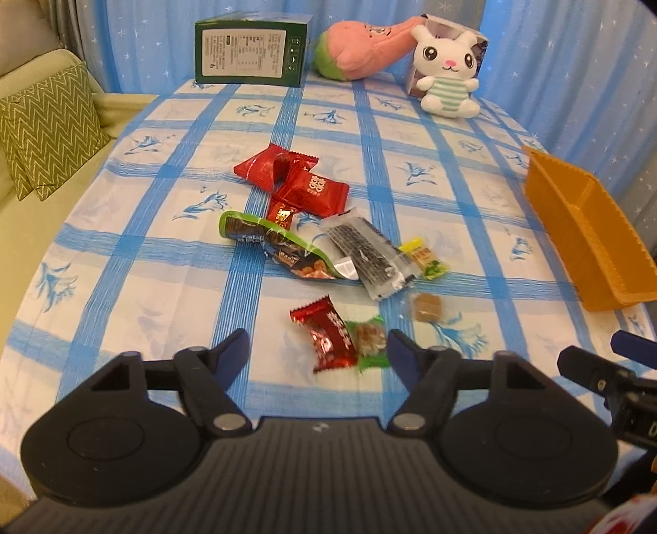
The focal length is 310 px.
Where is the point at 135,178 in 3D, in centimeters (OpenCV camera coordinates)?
(-20.7, -9.1, 29.1)

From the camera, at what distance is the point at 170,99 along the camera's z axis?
42.1cm

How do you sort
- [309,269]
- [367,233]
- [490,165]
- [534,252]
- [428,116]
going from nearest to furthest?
[309,269] < [367,233] < [534,252] < [490,165] < [428,116]

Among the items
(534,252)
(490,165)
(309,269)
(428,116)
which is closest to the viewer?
(309,269)

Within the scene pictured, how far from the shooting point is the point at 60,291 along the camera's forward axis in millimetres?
193

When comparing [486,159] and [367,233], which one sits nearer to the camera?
[367,233]

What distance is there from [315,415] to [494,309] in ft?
0.603

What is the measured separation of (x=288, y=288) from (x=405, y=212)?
0.154m

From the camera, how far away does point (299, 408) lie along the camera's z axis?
7.04 inches

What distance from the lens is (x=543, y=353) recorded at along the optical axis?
21.9 cm

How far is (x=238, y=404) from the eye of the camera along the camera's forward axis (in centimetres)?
17.5

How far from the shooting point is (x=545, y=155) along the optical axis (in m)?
0.353

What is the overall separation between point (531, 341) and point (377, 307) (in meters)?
0.154

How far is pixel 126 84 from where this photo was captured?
91.3 cm

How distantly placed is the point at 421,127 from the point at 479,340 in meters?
0.359

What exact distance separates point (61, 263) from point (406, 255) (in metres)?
0.310

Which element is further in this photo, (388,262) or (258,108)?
(258,108)

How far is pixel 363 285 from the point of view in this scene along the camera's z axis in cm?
24.5

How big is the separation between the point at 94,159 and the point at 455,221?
1.123 meters

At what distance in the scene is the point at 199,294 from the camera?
0.220 m

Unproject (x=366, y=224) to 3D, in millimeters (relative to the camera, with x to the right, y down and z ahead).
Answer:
(39, -30, 261)

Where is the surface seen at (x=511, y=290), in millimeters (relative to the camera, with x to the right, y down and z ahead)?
(191, 30, 263)

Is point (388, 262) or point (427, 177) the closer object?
point (388, 262)
